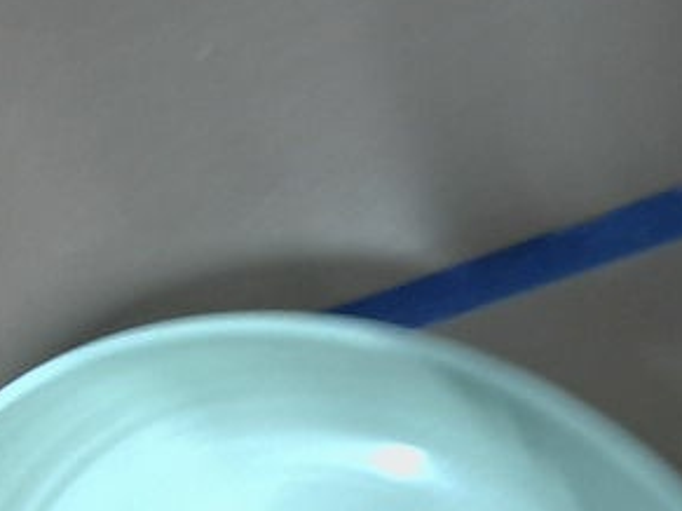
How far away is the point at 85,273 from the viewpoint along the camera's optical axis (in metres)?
0.24

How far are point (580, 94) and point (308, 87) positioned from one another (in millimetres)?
53

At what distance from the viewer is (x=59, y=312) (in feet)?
0.80

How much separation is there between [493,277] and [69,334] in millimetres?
93

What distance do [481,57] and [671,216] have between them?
0.158ft

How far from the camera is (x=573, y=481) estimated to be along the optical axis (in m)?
0.22

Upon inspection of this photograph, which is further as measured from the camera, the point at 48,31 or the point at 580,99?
the point at 48,31

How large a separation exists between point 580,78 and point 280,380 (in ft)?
0.28

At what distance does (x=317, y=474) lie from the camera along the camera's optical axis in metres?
0.23

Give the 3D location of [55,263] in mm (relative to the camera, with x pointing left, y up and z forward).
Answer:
(60, -2, 240)

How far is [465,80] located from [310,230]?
0.04 metres

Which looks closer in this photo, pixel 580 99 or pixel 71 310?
pixel 580 99

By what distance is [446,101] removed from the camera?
21.4 cm

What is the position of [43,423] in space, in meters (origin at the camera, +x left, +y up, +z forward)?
(0.062, -0.035, 0.234)

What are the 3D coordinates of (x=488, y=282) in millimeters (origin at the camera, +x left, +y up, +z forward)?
(-30, -5, 222)

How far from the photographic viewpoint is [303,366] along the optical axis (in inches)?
8.73

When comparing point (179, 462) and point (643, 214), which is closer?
point (643, 214)

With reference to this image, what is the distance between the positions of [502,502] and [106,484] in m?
0.09

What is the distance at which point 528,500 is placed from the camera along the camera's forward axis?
0.732 feet

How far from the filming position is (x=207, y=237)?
0.758 ft

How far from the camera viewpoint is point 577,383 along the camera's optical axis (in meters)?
0.22
